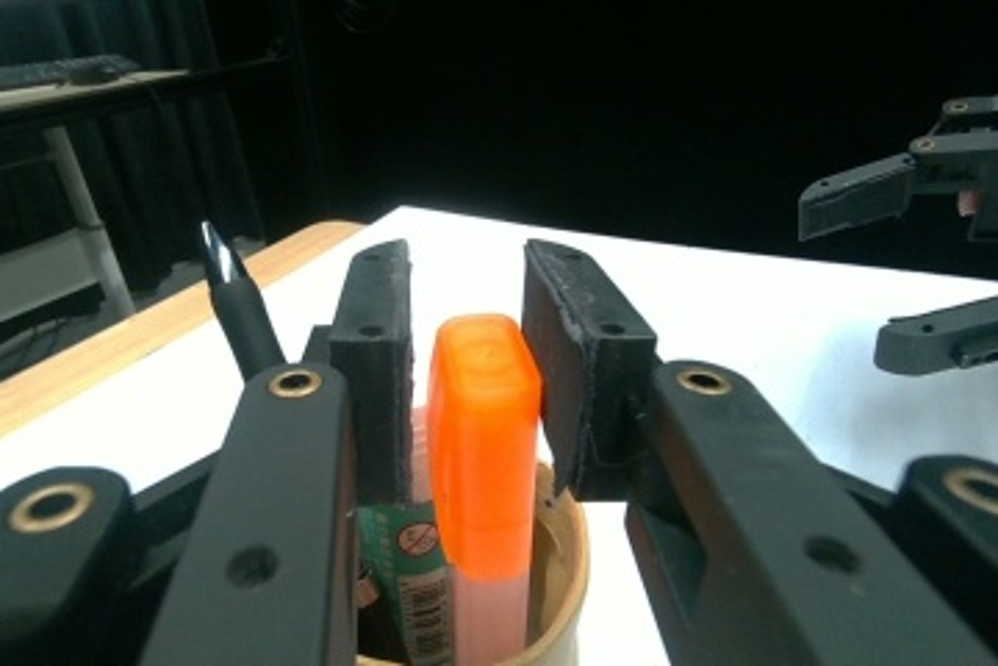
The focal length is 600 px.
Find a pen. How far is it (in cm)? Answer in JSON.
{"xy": [237, 301], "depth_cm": 14.2}
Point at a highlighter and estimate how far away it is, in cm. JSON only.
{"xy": [486, 381], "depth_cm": 9.7}
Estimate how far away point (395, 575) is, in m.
0.138
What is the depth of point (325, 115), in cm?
134.7
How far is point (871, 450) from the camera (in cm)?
24.7
